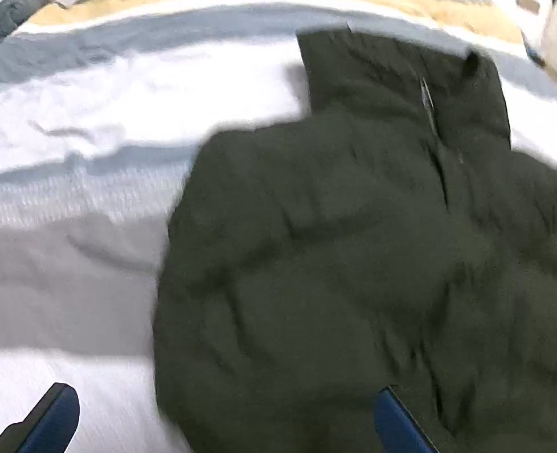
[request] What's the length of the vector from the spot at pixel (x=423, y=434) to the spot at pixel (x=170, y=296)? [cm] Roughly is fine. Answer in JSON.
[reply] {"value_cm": 17}
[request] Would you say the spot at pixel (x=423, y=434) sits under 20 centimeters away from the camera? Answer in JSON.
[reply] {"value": true}
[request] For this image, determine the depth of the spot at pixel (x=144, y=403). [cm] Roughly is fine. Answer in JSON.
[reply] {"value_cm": 20}
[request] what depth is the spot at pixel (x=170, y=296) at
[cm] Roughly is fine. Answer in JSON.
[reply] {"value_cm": 20}
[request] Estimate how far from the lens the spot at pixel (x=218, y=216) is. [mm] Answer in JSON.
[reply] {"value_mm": 206}
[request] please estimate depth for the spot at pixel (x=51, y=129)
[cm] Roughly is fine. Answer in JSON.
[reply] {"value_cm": 40}
